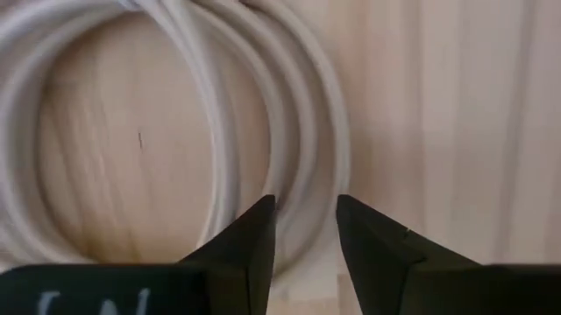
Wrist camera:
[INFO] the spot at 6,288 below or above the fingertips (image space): below
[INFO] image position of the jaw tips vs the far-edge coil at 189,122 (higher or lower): lower
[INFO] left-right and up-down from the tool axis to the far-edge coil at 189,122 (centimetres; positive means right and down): (-5, -3)
